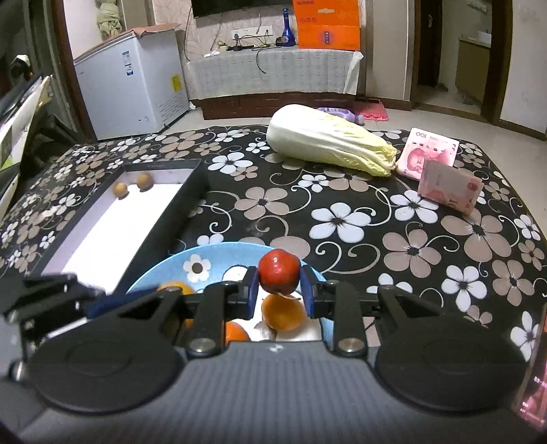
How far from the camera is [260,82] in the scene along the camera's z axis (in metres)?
1.61

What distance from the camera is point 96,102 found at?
64.79 inches

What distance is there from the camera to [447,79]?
2456mm

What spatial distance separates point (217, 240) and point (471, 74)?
3.35 metres

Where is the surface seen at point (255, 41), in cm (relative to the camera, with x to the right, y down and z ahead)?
(-18.4, -138.3, 174.9)

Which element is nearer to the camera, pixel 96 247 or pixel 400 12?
pixel 96 247

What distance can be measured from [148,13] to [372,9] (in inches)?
76.35

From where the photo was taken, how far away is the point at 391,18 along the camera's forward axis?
1377mm

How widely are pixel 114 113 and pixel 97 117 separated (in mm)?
247

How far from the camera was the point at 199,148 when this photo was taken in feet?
1.59

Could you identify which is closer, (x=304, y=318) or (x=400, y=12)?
(x=304, y=318)

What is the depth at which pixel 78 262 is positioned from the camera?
27.2cm

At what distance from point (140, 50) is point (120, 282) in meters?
1.86

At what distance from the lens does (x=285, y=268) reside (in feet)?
0.43

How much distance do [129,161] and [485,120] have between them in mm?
2861

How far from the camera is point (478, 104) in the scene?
6.589 feet

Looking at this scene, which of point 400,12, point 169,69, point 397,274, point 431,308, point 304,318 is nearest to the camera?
point 431,308

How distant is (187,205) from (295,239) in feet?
0.48

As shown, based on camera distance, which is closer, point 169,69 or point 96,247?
point 96,247

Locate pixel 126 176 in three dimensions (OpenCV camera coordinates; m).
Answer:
(-0.269, -0.059, 0.393)

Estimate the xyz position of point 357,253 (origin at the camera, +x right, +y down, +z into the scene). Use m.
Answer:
(0.084, 0.046, 0.259)

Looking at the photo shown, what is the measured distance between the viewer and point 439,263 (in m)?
0.23

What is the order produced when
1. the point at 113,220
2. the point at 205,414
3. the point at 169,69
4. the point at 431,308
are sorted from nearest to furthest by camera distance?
the point at 205,414, the point at 431,308, the point at 113,220, the point at 169,69
